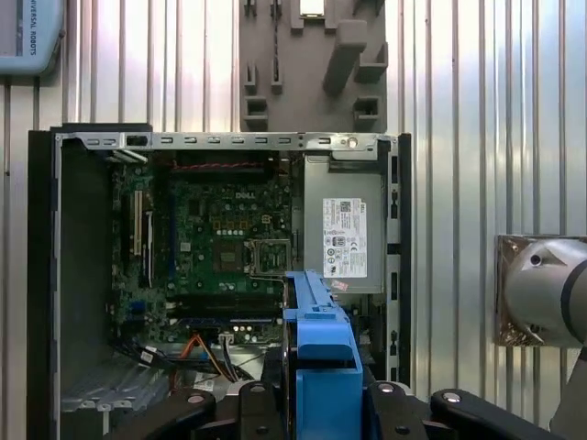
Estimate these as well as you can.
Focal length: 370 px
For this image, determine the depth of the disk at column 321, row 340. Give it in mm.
The disk at column 321, row 340 sits about 121 millimeters away.
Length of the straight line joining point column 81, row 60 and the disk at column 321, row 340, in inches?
Approximately 22.4 inches.
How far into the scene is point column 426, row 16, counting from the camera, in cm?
Estimated at 52.4 centimeters.
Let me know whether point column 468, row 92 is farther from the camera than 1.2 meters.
nope
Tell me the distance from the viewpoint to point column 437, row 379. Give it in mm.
Around 519 millimeters.
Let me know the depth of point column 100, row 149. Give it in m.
Somewhere near 0.339 meters.
